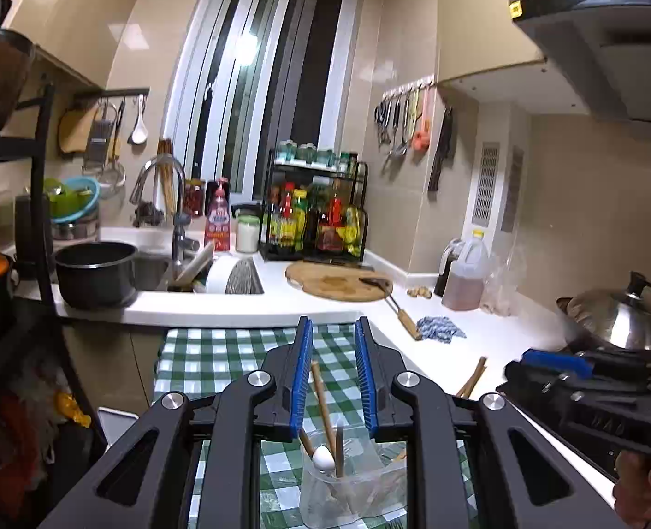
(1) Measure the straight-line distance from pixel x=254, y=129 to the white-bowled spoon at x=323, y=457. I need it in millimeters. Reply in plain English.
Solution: The distance of pixel x=254, y=129 from the white-bowled spoon at x=323, y=457 is about 1241 mm.
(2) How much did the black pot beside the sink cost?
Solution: I can't tell the pot's price from a photo.
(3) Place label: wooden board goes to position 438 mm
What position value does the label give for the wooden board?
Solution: The label gives 438 mm for the wooden board.
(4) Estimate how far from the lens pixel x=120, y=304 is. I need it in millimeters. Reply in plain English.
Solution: Pixel x=120, y=304 sits 522 mm from the camera.
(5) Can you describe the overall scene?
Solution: This is a home kitchen with a white countertop, a sink under a window, and a small black rack of bottles and jars. Utensils hang on the walls, and a wooden board and a lidded pot are also in view. Black gripper jaws with blue pads reach in from the bottom of the picture.
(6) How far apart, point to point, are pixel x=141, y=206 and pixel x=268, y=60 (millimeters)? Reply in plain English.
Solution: Taking depth into account, pixel x=141, y=206 and pixel x=268, y=60 are 851 mm apart.
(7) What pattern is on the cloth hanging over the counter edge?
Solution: Green and white checks
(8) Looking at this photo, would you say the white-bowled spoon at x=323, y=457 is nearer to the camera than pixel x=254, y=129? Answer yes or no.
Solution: yes
